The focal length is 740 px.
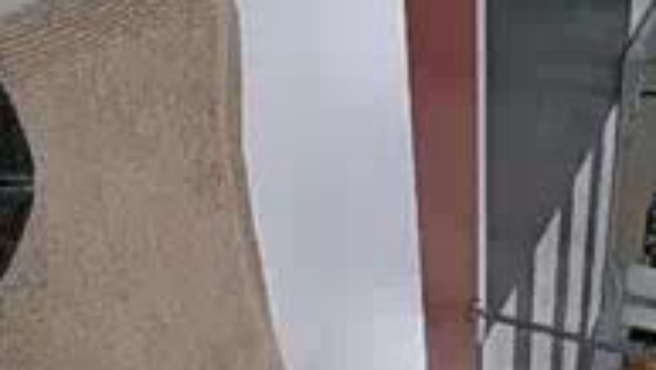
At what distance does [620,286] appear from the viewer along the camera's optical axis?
7564 millimetres

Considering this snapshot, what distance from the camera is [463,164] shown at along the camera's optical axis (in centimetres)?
316.3

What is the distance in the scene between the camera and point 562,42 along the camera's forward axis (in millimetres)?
4394

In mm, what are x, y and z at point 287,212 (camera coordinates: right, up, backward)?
(-23, -15, -397)

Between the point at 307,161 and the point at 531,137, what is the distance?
12.714ft

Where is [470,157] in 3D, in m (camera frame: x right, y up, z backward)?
(0.607, 0.118, -3.214)

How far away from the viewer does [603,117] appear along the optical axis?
6.00 meters

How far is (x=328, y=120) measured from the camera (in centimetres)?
41.4

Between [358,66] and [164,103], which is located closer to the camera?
[164,103]

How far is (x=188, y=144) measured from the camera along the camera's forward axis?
0.31 m

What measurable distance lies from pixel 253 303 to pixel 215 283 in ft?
0.10

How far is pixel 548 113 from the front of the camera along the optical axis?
4382 millimetres

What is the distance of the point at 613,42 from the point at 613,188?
1378 mm

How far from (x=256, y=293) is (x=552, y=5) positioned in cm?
401.6

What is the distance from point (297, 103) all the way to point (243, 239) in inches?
3.27

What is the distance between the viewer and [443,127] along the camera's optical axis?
2.87 meters

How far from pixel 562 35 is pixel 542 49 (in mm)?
452

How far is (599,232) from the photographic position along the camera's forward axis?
21.062ft

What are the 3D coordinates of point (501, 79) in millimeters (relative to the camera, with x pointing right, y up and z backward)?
(788, 484, -3433)
